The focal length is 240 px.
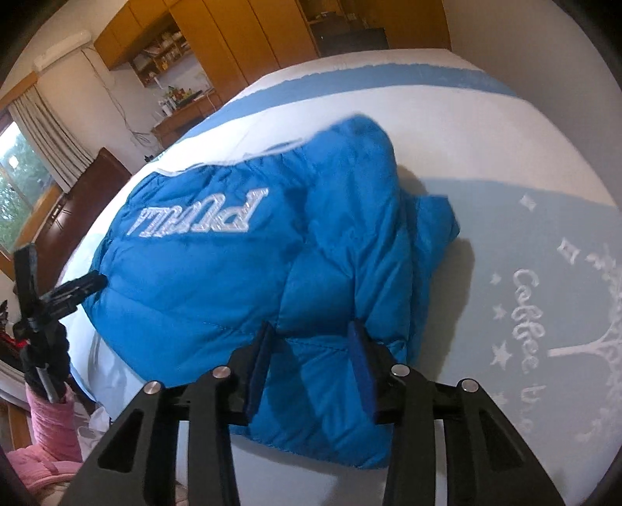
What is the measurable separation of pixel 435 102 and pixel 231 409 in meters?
0.48

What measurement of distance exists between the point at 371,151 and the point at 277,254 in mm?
95

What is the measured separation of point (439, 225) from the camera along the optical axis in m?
0.13

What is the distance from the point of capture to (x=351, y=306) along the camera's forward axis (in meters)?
0.12

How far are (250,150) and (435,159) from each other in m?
0.30

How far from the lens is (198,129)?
2.099 ft

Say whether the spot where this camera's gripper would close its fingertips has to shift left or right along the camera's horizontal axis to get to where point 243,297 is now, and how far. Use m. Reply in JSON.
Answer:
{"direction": "left", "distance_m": 0.041}

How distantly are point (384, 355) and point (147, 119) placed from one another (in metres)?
3.53

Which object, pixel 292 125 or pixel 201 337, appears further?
pixel 292 125

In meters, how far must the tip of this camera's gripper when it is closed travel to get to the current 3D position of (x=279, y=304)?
0.02

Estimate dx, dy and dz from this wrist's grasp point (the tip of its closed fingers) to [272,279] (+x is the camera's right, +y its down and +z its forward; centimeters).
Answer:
(-2.5, -2.9, 1.0)

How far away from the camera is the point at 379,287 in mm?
116

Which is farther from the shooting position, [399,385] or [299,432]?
[299,432]

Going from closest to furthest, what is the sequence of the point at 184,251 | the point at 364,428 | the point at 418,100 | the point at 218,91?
1. the point at 364,428
2. the point at 184,251
3. the point at 418,100
4. the point at 218,91

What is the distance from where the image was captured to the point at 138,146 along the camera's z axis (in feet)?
6.84

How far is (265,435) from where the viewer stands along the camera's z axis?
0.10 m

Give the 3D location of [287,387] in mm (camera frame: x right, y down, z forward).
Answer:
(-12, 62, 111)

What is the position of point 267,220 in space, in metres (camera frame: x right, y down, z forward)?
(-0.031, -0.032, 0.164)

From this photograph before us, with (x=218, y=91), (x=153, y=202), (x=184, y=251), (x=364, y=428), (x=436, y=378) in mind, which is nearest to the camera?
(x=364, y=428)

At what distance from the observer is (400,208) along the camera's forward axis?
0.13 meters

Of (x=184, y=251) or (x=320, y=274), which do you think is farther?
(x=184, y=251)

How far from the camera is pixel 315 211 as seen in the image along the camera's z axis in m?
0.16

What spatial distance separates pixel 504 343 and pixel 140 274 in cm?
28.8

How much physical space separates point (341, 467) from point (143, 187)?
43.6cm

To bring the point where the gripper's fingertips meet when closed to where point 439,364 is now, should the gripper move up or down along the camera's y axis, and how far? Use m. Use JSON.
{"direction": "down", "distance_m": 0.025}

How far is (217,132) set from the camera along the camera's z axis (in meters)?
0.53

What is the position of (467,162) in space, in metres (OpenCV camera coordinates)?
(0.172, -0.115, 0.206)
